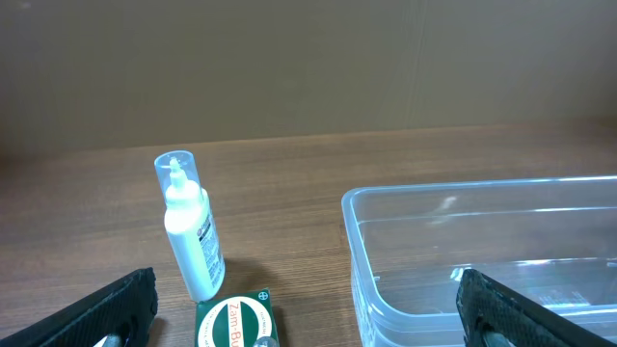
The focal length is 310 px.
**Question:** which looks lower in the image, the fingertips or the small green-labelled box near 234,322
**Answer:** the small green-labelled box near 234,322

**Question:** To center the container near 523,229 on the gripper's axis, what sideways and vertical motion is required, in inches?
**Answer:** right: 8.2 in / down: 4.3 in

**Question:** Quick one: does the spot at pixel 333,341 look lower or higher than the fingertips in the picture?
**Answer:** lower

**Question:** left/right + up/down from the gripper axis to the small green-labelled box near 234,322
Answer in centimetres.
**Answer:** left: 5.8 cm / down: 13.7 cm

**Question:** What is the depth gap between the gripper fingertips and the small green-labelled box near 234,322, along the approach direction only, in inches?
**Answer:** 3.8 in

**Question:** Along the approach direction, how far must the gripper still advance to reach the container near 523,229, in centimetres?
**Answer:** 17.8 cm

